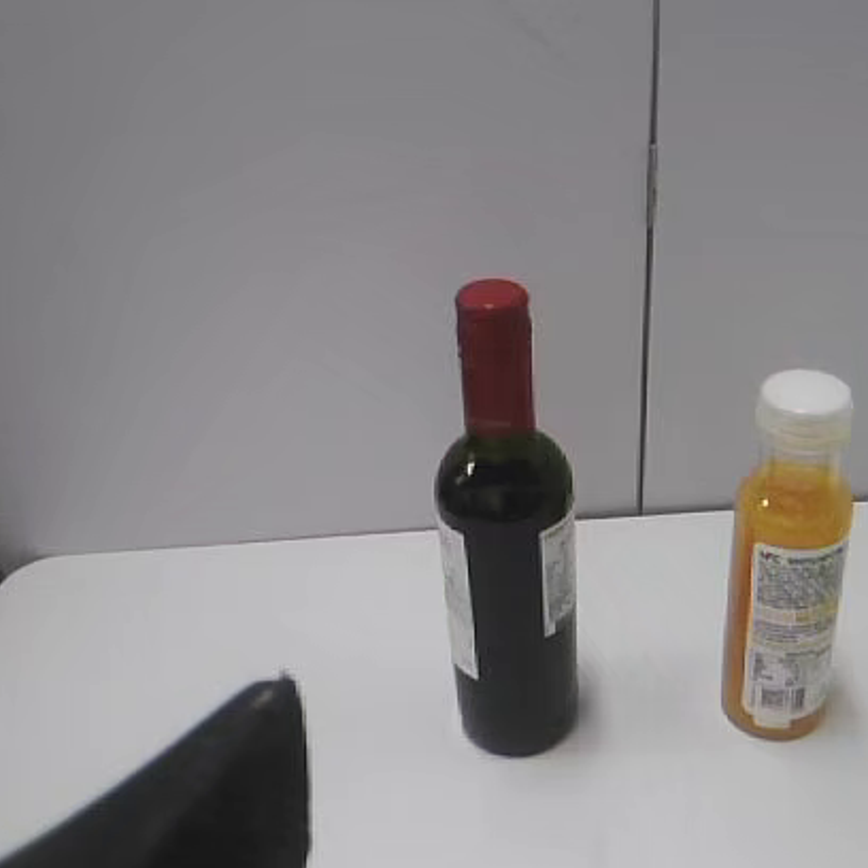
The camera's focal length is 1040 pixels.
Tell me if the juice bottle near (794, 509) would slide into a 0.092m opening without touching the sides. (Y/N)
Y.
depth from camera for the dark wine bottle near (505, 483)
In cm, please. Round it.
Somewhere near 41cm.
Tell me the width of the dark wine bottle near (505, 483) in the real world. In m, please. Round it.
I'd say 0.05m.
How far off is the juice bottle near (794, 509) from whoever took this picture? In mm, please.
Its depth is about 424mm.
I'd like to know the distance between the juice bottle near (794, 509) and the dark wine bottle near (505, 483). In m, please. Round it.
About 0.12m apart.
